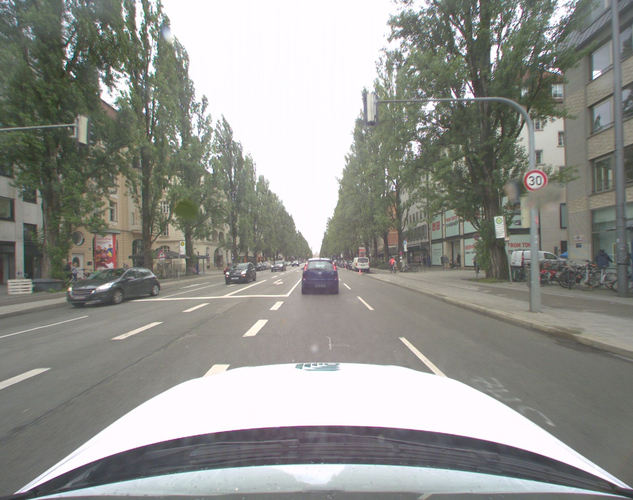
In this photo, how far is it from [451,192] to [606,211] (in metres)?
9.38

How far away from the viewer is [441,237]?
3828cm

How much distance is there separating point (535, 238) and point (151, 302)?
1290 inches

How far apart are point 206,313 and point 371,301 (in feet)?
18.8

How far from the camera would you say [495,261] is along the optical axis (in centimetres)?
1569

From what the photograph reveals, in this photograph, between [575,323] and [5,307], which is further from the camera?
[5,307]

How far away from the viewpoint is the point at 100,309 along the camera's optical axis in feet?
31.9

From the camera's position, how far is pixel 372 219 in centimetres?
4091

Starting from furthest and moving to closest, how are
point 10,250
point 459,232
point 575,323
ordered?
point 459,232 → point 10,250 → point 575,323

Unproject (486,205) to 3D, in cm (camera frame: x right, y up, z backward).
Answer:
(987, 252, -1612)

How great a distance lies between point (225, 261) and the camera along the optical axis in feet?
214

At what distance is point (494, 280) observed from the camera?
15135 mm

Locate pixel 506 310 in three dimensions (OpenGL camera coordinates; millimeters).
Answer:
(5137, -1640, -7444)

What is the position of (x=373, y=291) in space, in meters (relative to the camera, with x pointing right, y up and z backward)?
(2.72, -2.00, -13.24)

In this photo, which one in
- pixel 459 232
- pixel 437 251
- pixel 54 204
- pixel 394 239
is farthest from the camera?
pixel 394 239

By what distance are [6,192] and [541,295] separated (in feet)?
112

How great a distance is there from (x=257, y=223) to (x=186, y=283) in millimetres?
53848

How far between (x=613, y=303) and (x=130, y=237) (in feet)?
137

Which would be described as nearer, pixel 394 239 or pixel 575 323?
pixel 575 323

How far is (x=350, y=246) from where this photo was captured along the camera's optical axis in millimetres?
69212

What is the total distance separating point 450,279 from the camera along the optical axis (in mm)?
18012

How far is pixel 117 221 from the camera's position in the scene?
1274 inches

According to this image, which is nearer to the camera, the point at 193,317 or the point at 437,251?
the point at 193,317
